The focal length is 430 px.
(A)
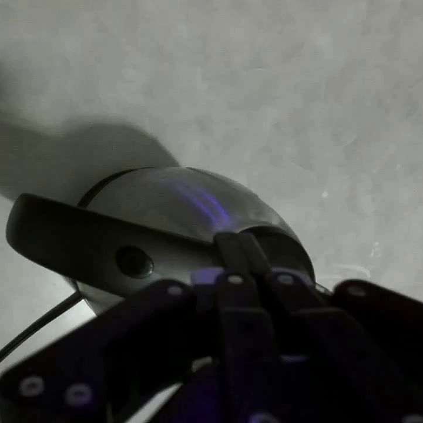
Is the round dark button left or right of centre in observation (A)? Left.
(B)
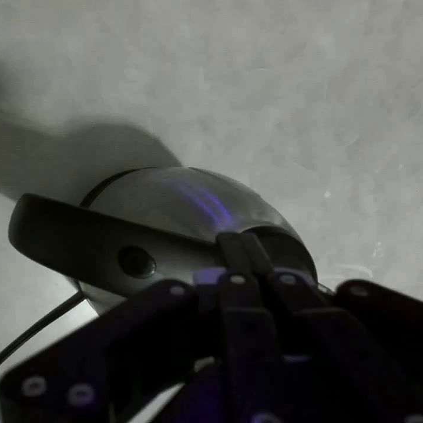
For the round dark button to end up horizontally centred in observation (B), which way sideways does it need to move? Right.
